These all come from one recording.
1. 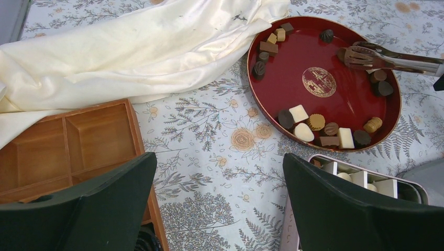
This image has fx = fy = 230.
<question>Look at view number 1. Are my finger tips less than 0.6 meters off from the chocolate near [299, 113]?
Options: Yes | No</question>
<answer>Yes</answer>
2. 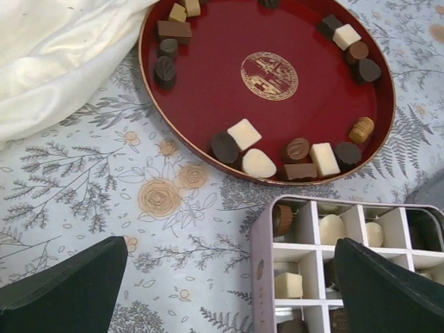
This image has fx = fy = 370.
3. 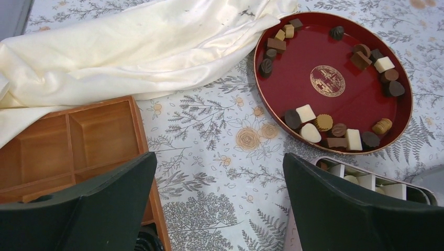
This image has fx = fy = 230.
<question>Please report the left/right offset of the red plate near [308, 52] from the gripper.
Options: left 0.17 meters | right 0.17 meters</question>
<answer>right 0.17 meters</answer>
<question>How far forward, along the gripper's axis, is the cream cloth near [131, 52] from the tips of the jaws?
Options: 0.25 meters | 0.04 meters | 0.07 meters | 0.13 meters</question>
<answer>0.25 meters</answer>
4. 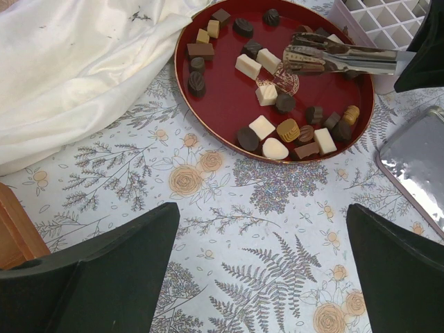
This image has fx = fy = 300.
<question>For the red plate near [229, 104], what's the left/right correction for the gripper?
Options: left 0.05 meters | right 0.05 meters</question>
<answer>left 0.05 meters</answer>
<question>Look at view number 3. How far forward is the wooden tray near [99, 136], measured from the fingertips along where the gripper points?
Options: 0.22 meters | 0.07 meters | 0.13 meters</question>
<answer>0.13 meters</answer>
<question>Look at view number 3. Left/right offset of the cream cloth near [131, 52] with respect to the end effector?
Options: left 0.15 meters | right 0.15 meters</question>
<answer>left 0.15 meters</answer>
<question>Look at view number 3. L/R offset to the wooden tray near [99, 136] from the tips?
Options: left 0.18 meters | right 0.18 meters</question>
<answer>left 0.18 meters</answer>
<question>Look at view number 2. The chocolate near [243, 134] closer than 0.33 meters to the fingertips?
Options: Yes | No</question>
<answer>Yes</answer>
